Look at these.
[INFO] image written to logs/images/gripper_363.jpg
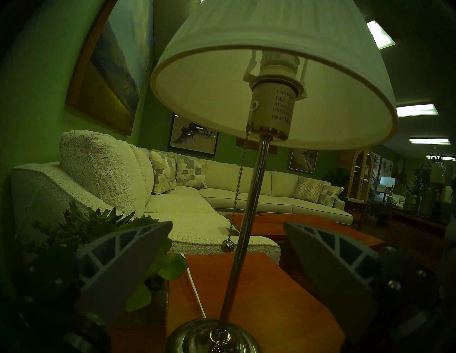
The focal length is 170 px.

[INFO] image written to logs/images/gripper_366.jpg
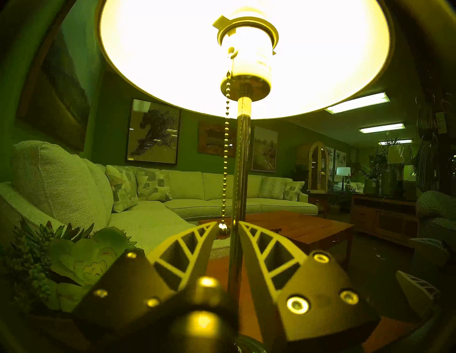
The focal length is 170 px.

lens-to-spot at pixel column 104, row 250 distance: 23 centimeters.
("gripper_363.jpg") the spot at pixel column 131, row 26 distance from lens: 97 centimeters.
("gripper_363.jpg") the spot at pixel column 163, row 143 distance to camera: 253 centimeters.
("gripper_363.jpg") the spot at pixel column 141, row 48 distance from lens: 137 centimeters.
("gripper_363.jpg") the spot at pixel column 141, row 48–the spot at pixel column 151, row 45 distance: 39 centimeters.
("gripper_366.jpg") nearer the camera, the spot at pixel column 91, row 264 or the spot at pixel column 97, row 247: The spot at pixel column 91, row 264.
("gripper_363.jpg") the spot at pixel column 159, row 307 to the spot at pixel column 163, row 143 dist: 253 centimeters.
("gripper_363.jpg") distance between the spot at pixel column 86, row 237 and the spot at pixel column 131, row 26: 142 centimeters.
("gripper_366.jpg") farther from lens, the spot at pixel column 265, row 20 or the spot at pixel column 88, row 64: The spot at pixel column 88, row 64.
